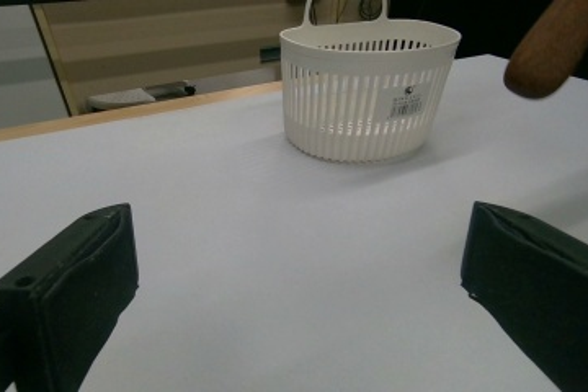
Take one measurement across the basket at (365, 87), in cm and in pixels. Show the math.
Actual size ≈ 13.8 cm
Opposite edges: (283, 80), (445, 80)
Size in pixels = 445 − 283 = 162 px
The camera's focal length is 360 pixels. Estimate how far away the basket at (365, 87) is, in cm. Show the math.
Distance = focal length × actual size ÷ size in pixels = 360 × 13.8 ÷ 162 = 30.7 cm
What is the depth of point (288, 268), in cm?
22.6
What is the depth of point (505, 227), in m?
0.078
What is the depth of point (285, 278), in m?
0.220
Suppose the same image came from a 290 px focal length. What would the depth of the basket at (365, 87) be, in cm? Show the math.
Distance = focal length × actual size ÷ size in pixels = 290 × 13.8 ÷ 162 = 24.7 cm
